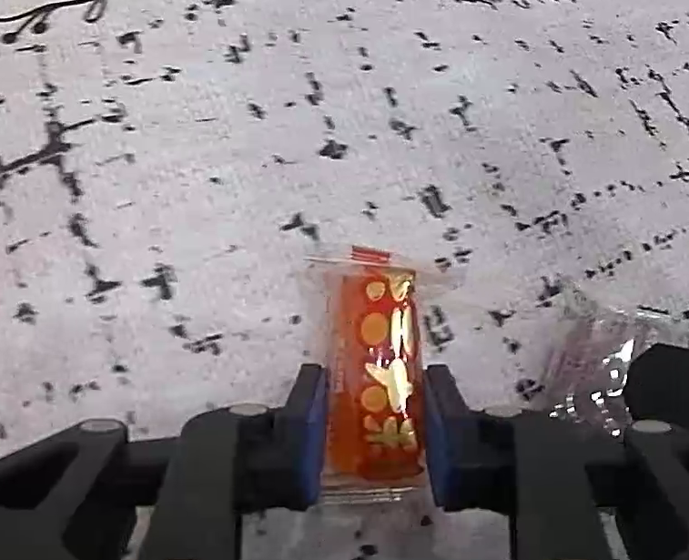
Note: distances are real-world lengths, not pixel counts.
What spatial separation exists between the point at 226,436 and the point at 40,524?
33mm

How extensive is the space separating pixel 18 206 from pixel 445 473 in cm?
14.1

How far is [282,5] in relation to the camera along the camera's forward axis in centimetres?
21.4

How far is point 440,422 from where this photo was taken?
0.378ft

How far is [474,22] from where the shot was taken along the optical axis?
0.228 meters

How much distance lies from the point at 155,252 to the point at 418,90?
9.8cm

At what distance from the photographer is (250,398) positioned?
6.70 inches

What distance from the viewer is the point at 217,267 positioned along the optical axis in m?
0.181

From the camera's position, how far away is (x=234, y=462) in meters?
0.089

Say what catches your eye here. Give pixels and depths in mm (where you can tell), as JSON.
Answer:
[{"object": "orange snack packet", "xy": [373, 368], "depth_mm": 148}, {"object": "clear purple-tinted packet", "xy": [592, 368]}]

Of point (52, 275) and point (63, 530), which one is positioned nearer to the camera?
point (63, 530)

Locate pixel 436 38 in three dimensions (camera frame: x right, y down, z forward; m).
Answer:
(0.031, -0.082, 0.220)

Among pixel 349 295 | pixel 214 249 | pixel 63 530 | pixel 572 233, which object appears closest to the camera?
pixel 63 530

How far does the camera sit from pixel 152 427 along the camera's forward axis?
16.3 cm

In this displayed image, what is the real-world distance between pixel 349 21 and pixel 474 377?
4.86 inches

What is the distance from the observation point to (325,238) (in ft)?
0.621

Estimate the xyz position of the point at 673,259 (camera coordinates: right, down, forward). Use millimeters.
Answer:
(108, -5, 204)

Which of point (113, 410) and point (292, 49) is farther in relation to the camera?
point (292, 49)
